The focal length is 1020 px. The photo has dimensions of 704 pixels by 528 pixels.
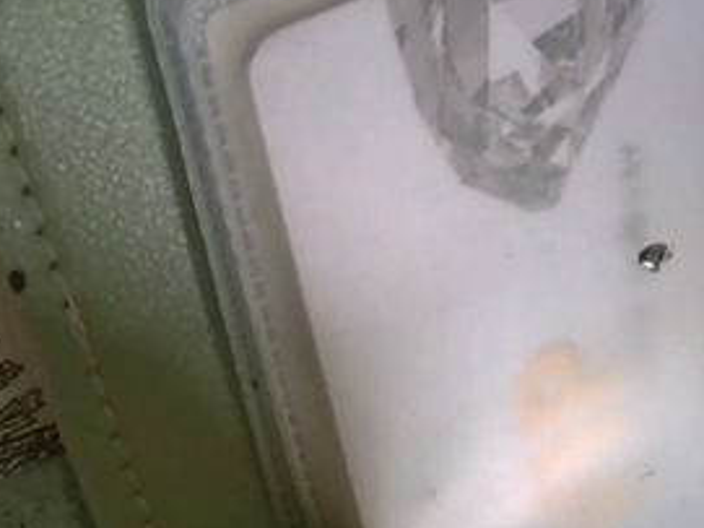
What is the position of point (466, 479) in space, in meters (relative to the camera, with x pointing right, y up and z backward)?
(0.010, -0.019, -0.092)

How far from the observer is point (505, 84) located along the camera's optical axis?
7.8cm

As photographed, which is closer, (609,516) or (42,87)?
(42,87)

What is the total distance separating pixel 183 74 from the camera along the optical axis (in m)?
0.066

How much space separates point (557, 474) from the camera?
0.320ft

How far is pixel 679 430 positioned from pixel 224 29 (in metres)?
0.065

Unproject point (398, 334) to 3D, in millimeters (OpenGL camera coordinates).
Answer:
(4, -6, -82)

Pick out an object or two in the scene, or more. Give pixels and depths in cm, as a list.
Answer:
- pale sage-green folding card holder (71, 277): 7.0 cm

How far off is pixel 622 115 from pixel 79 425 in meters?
0.050

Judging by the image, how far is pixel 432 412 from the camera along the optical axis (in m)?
0.086

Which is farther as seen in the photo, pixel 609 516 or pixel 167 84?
pixel 609 516

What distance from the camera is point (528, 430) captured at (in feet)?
0.306

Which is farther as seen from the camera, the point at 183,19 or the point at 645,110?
the point at 645,110

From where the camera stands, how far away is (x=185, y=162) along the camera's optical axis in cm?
7.1

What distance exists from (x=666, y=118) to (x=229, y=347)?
0.137ft

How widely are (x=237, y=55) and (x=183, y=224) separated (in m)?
0.013

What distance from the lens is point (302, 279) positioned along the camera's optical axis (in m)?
0.076

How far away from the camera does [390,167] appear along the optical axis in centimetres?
7.5
